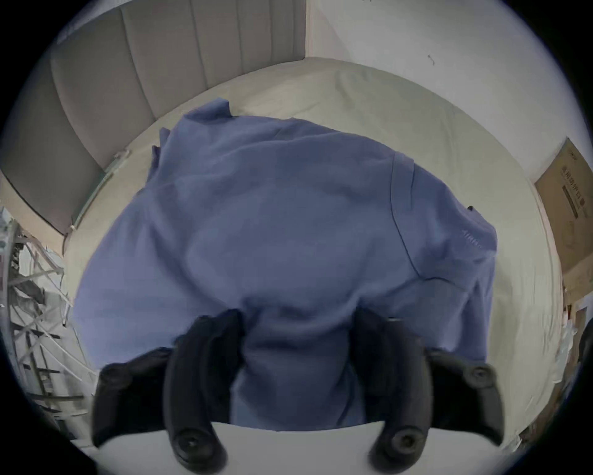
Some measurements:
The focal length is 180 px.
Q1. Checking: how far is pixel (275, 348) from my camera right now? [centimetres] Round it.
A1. 12 centimetres

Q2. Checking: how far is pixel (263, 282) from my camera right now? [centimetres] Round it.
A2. 13 centimetres

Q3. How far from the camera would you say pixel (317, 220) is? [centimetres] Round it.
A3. 15 centimetres

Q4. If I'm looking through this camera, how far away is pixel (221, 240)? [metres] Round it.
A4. 0.15 metres

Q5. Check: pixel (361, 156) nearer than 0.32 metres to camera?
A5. Yes

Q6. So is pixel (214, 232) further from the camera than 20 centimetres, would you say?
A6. No

